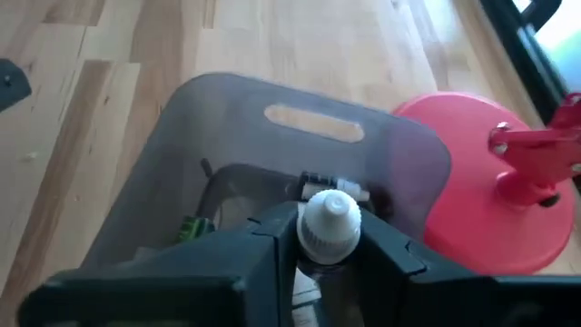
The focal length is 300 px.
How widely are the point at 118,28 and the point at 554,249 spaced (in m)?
0.38

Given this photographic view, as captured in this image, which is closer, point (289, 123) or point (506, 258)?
point (506, 258)

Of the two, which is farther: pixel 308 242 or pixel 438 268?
pixel 308 242

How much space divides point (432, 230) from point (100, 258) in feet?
0.67

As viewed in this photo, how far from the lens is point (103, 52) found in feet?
0.81

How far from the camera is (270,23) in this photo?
287 mm

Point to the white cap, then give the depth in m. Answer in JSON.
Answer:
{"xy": [331, 244], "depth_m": 0.079}

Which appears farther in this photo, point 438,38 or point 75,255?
point 438,38

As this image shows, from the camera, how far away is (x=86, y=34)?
0.824 ft

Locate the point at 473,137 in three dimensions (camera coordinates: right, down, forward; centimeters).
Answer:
(13.4, -2.1, 22.1)

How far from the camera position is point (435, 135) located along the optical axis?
14.7 cm

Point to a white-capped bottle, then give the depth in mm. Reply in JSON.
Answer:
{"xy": [331, 221], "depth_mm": 77}

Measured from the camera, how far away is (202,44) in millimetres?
263

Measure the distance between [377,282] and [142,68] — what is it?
25.0cm

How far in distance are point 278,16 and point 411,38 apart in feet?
0.46

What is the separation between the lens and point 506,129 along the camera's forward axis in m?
0.17

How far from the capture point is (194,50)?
0.851 feet

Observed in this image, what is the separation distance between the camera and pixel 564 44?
31.3 centimetres

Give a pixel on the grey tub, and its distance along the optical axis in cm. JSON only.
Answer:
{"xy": [273, 154], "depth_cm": 20.6}

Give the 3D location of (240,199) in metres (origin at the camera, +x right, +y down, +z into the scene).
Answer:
(-0.037, 0.023, 0.202)
